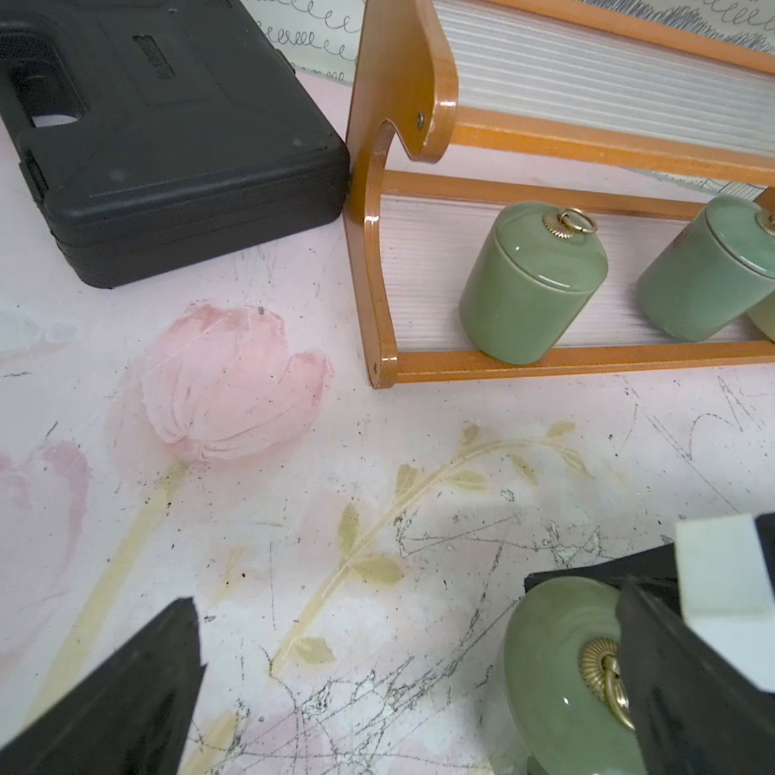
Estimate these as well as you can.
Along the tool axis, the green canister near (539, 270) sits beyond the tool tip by 18.3 centimeters.
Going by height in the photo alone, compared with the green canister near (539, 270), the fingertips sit lower.
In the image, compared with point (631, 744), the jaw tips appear higher.
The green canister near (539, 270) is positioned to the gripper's right.
